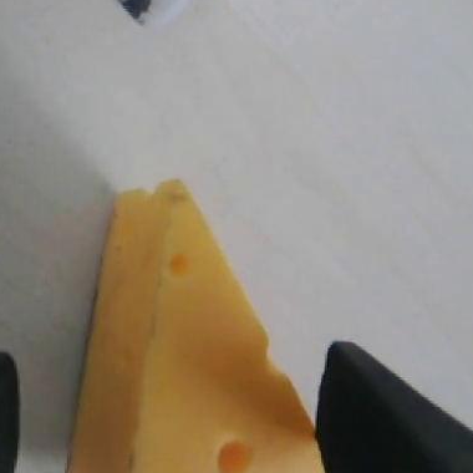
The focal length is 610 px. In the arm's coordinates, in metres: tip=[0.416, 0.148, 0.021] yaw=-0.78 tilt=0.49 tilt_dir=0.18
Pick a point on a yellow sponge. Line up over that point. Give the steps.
Yellow sponge: at (186, 367)
Going straight down, the gripper lands at: (167, 391)
Offset right in the picture ≈ -0.001 m
Offset up in the picture ≈ 0.006 m
Picture right, in the arm's axes = (cos(yaw), sin(yaw)) = (cos(-0.78), sin(-0.78)) = (0.711, -0.703)
Picture up, in the arm's axes = (-sin(yaw), cos(yaw)) = (0.703, 0.711)
Move = offset right · picture right + offset up · picture up = -0.001 · (0.711, -0.703) + 0.006 · (0.703, 0.711) = (0.004, 0.005) m
Goal = tip + move = (0.416, 0.148) + (0.004, 0.005) = (0.420, 0.153) m
Distance to move = √(0.004² + 0.005²) = 0.006 m
Lined up to begin with (within 0.02 m)? 0.006 < 0.02, so yes
